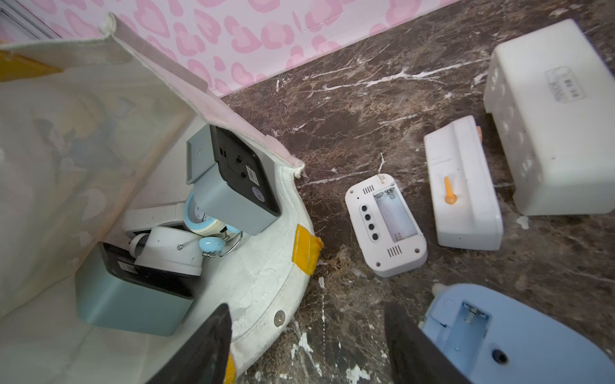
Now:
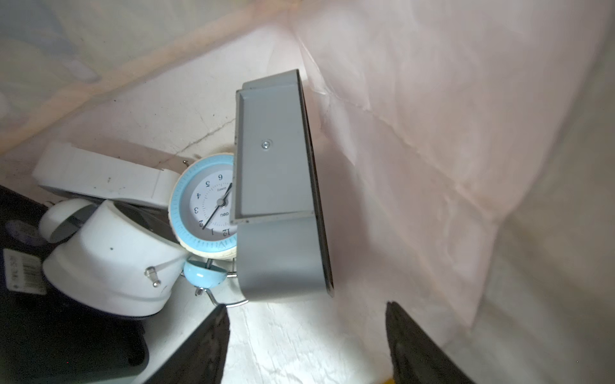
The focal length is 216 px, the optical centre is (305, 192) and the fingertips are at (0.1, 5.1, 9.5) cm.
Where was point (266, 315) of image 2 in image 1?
[250, 250]
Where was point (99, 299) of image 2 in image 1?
[159, 264]
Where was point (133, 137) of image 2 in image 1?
[162, 200]
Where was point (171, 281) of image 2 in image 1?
[196, 255]
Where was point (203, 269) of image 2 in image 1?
[207, 238]
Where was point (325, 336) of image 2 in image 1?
[280, 240]
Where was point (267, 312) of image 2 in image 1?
[250, 248]
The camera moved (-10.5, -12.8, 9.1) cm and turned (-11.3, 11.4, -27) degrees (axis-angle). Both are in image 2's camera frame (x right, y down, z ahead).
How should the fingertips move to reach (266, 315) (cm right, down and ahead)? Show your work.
In image 1: (250, 250)
Lens distortion: small
With the camera's turn undone = (250, 250) rotated by (11.3, -11.4, 27) degrees = (192, 167)
Parallax in y = 167 − 315 = -148 px
Pixels from centre = 167 − 192 = -25 px
Depth = (focal length × move down − pixels from centre × move ahead) ÷ parallax = (216 × (-12.8) − (-25) × 9.1) ÷ (-148) = (-2764.8 − (-227.5)) ÷ (-148) = -2537.3 ÷ (-148) = 17.1 cm
Right of the camera ≈ -3.1 cm
Down from the camera ≈ 9.1 cm
Offset = (right, down, depth) − fingertips = (-3.1, 9.1, 17.1) − (0.1, 5.1, 9.5) = (-3.2, 4.0, 7.6) cm
Between the fingers? no
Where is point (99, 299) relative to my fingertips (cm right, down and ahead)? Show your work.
In image 1: (159, 264)
Lens distortion: small
With the camera's turn undone = (159, 264) rotated by (11.3, -11.4, 27) degrees = (79, 133)
Parallax in y = 133 − 299 = -166 px
Pixels from centre = 133 − 192 = -59 px
Depth = (focal length × move down − pixels from centre × move ahead) ÷ parallax = (216 × (-12.8) − (-59) × 9.1) ÷ (-166) = (-2764.8 − (-536.9)) ÷ (-166) = -2227.9 ÷ (-166) = 13.4 cm
Right of the camera ≈ -12.8 cm
Down from the camera ≈ 6.2 cm
Offset = (right, down, depth) − fingertips = (-12.8, 6.2, 13.4) − (0.1, 5.1, 9.5) = (-12.9, 1.1, 3.9) cm
Between the fingers? no
